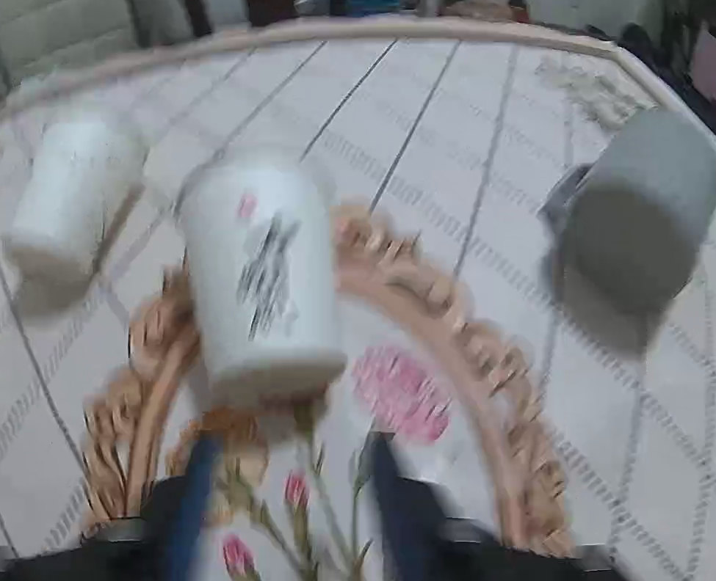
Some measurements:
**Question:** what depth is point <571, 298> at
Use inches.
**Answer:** 8.8 in

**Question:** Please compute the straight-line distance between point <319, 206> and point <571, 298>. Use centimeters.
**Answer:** 14.4 cm

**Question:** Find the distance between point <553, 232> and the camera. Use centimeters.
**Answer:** 25.1 cm

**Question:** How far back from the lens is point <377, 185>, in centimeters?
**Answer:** 26.4 cm

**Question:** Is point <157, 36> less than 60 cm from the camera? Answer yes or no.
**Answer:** No

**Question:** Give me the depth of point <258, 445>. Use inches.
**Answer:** 6.9 in

